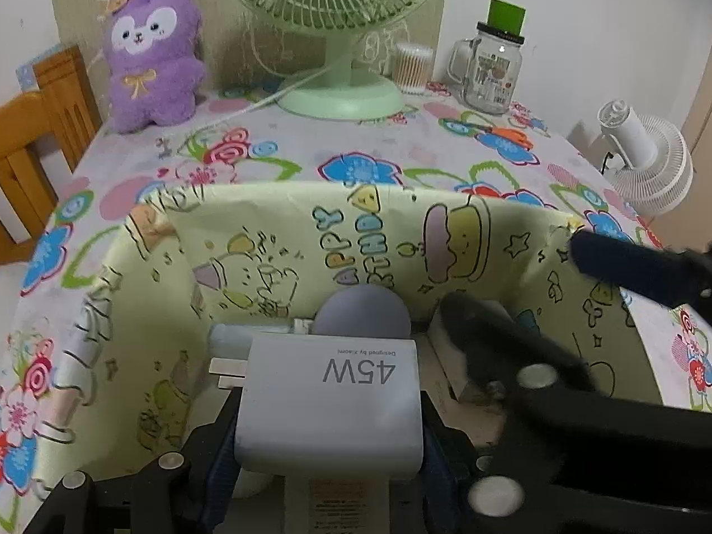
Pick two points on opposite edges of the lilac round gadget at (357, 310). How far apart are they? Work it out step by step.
Real span ≈ 4.0 cm
Endpoints: (320, 308), (409, 313)
Span in the image = √((409 − 320)² + (313 − 308)²) = 89 px
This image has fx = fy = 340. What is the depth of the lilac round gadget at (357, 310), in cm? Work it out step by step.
Depth = focal length × real span / span in the image = 340 × 4.0 / 89 = 15.3 cm
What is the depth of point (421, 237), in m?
0.134
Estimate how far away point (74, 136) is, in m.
0.366
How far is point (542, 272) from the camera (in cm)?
14.3
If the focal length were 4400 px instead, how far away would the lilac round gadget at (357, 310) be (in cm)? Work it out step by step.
Depth = focal length × real span / span in the image = 4400 × 4.0 / 89 = 197.8 cm
